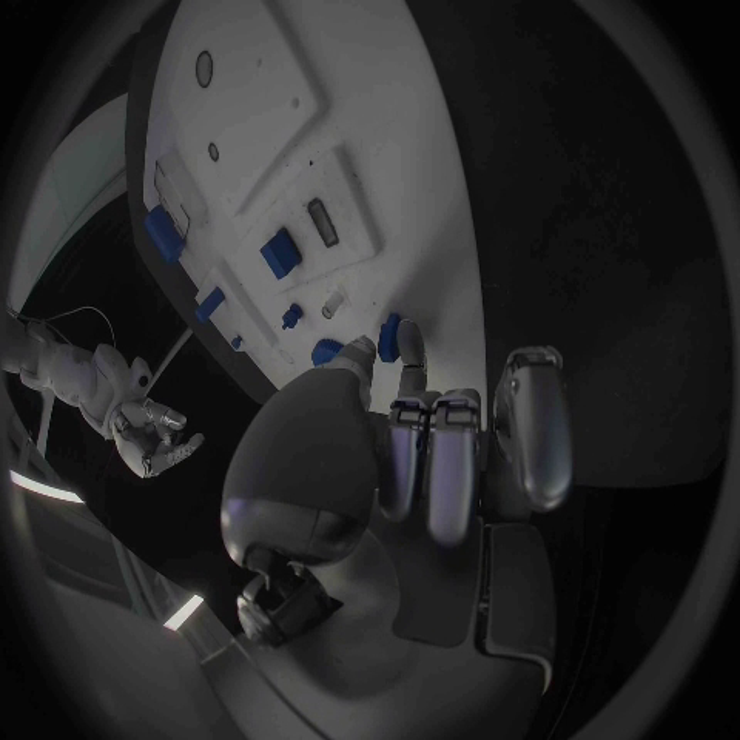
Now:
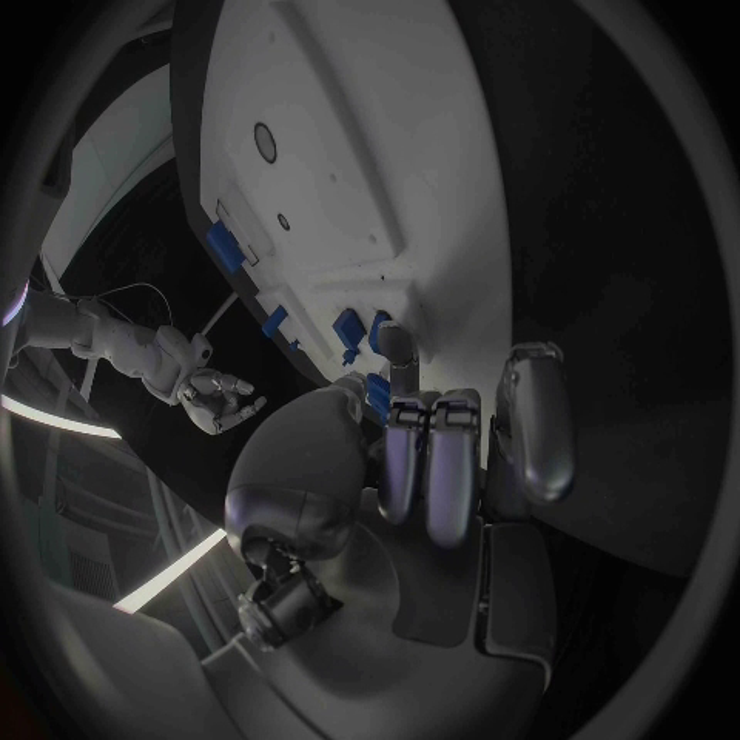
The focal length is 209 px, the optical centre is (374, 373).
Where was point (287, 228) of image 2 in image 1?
[216, 158]
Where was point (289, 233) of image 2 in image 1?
[218, 163]
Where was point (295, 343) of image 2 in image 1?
[236, 340]
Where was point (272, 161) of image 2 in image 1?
[207, 84]
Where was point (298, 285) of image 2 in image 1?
[232, 250]
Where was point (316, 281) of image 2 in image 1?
[248, 227]
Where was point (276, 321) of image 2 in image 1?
[211, 303]
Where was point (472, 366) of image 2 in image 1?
[425, 237]
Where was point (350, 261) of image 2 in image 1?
[276, 152]
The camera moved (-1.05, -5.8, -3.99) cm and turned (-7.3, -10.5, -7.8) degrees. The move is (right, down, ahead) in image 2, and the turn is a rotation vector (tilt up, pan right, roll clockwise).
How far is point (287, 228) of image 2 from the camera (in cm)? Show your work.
Match in image 1: (216, 158)
Lens distortion: too large to triangulate
Depth: about 13.2 cm
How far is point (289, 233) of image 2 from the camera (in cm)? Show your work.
Match in image 1: (218, 163)
Lens distortion: too large to triangulate
Depth: about 13.5 cm
